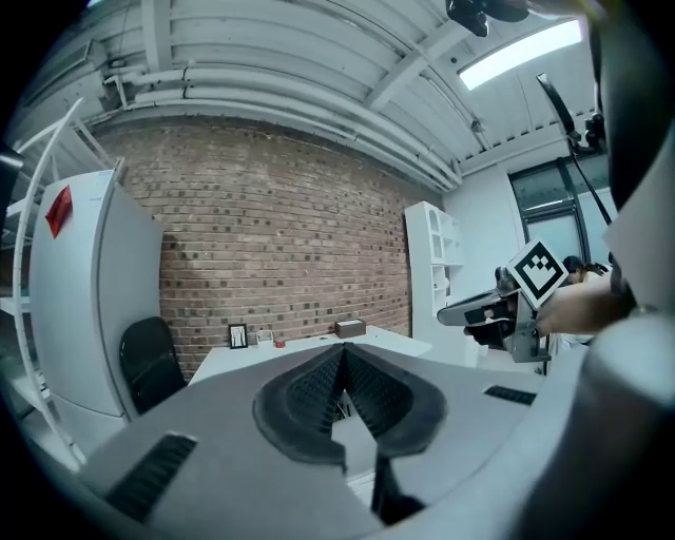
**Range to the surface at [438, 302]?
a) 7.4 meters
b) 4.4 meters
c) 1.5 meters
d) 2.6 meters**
c) 1.5 meters

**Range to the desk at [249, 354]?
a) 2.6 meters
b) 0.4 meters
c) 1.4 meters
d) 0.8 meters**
d) 0.8 meters

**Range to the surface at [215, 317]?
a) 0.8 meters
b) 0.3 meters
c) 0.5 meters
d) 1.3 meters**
a) 0.8 meters

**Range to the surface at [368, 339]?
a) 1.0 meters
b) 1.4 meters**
a) 1.0 meters

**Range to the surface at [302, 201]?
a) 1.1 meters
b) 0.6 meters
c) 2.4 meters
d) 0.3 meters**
a) 1.1 meters

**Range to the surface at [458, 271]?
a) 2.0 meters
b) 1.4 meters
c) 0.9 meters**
a) 2.0 meters

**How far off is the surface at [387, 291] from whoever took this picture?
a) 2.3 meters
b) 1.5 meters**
b) 1.5 meters

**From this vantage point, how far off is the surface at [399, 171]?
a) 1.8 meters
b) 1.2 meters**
a) 1.8 meters

